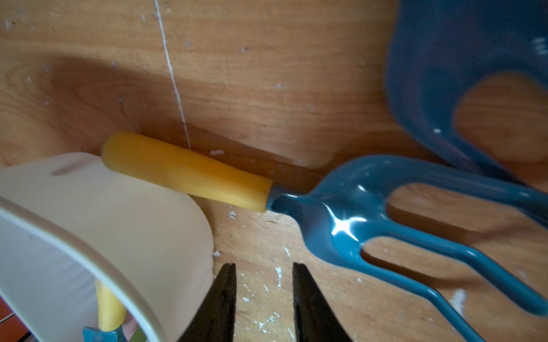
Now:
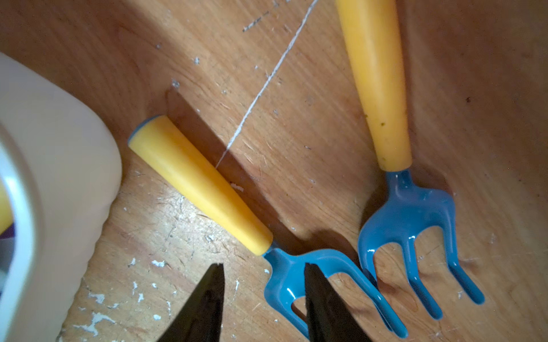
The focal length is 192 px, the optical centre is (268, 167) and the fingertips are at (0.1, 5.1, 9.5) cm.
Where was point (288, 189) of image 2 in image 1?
[262, 118]
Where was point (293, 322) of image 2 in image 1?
[383, 278]
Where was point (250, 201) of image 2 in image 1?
[237, 158]
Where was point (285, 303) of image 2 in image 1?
[350, 253]
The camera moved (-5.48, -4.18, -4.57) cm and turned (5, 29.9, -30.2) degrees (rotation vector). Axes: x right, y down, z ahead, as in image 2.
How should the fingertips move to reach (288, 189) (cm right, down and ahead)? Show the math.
In image 1: (262, 118)
Lens distortion: small
With the camera's turn undone = (262, 118) rotated by (-5, -29.9, 30.2) degrees = (183, 106)
Shift in x = 183 - 288 = -105 px
Pixels from centre = 183 - 268 = -85 px
Depth = (focal length * move right - pixels from centre * move ahead) / shift = (192 * (-5.48) - (-85) * (-4.57)) / (-105) = (-1052.16 - 388.45) / (-105) = -1440.61 / (-105) = 13.7 cm
Right of the camera = (x - centre x) * depth / focal length = (288 - 268) * 13.7 / 192 = 1.4 cm
Down from the camera = (y - centre y) * depth / focal length = (189 - 167) * 13.7 / 192 = 1.6 cm
From the fingertips = (right, down, depth) - fingertips = (1.4, 1.6, 13.7) - (0.1, 5.1, 9.5) = (1.3, -3.5, 4.2) cm
Between the fingers? no
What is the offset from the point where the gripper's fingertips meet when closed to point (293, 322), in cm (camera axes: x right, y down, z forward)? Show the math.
In image 1: (383, 278)
Lens distortion: small
With the camera's turn undone = (383, 278) rotated by (-5, -29.9, 30.2) degrees = (208, 308)
Shift in x = 208 - 293 = -85 px
Pixels from centre = 208 - 268 = -60 px
Depth = (focal length * move right - pixels from centre * move ahead) / shift = (192 * (-5.48) - (-60) * (-4.57)) / (-85) = (-1052.16 - 274.2) / (-85) = -1326.36 / (-85) = 15.6 cm
Right of the camera ≈ 2.0 cm
Down from the camera ≈ 11.8 cm
From the fingertips = (right, down, depth) - fingertips = (2.0, 11.8, 15.6) - (0.1, 5.1, 9.5) = (1.9, 6.7, 6.1) cm
Between the fingers? no
